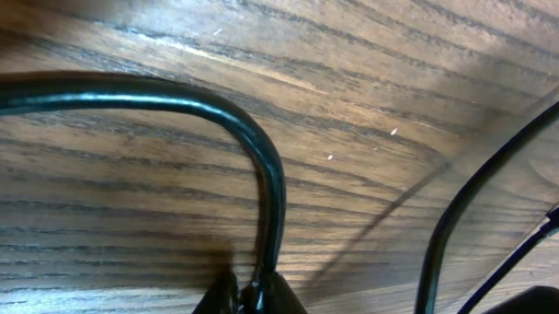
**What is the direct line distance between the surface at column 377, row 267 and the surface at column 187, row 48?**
11 centimeters

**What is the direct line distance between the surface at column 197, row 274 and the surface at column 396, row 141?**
6 centimeters

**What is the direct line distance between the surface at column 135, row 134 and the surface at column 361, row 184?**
6 centimeters

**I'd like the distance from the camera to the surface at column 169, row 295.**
9 centimeters

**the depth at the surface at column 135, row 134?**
6 centimeters

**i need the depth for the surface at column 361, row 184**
10 centimeters

